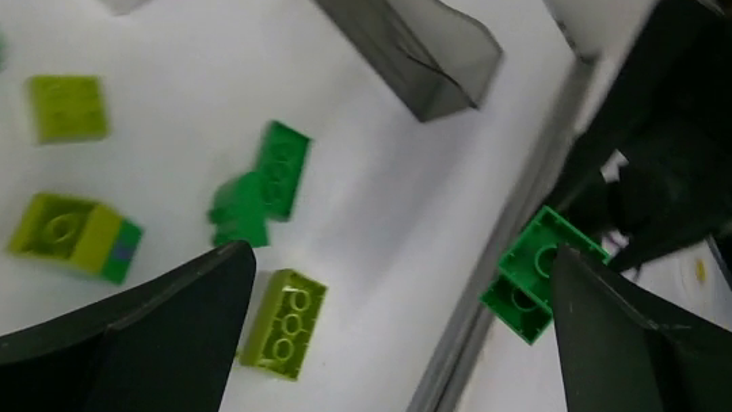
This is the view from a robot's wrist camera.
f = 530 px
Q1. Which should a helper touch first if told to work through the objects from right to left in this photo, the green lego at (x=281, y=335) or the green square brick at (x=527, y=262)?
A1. the green square brick

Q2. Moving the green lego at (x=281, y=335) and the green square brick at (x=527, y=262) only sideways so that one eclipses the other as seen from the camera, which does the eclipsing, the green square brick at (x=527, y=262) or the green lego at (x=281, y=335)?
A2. the green square brick

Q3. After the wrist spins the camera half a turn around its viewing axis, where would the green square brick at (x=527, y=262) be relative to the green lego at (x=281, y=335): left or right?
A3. left

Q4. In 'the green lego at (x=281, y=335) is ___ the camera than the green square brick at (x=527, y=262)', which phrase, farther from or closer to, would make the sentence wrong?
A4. closer to

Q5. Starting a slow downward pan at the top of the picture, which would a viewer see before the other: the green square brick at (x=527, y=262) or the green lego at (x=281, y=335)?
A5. the green square brick

